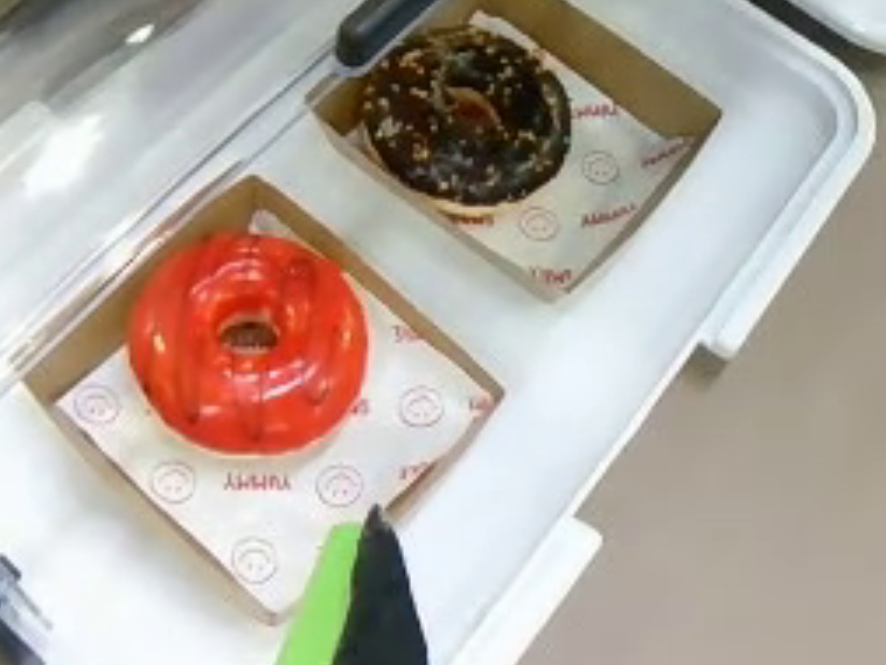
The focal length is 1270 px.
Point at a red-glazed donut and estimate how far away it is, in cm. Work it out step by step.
Position in the image: (246, 334)
Opposite edges: (127, 344), (365, 344)
Size in the image = 365 - 127 = 238 px
Actual size ≈ 9.5 cm
Depth = focal length · actual size / size in the image = 1270 · 9.5 / 238 = 50.7 cm
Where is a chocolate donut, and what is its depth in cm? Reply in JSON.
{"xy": [467, 117], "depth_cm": 59.5}
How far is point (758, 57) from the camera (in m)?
0.708
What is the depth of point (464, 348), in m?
0.534
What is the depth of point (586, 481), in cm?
52.1
